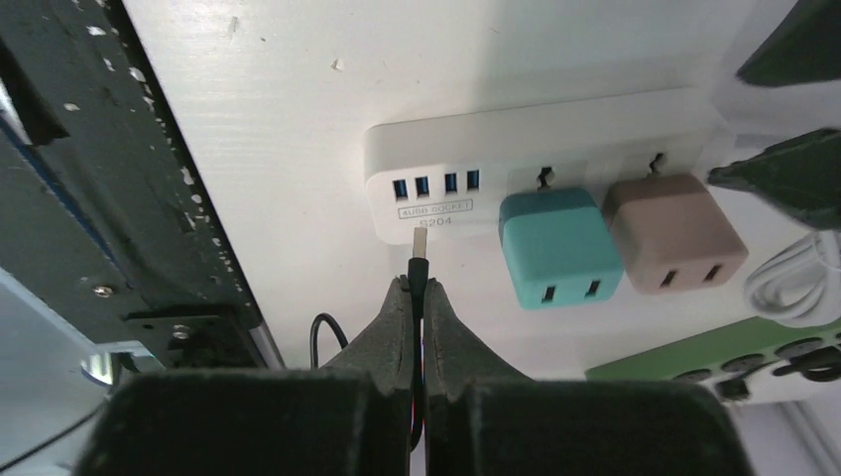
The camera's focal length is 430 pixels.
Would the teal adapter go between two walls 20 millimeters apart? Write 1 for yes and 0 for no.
0
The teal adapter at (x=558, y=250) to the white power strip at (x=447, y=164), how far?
55 millimeters
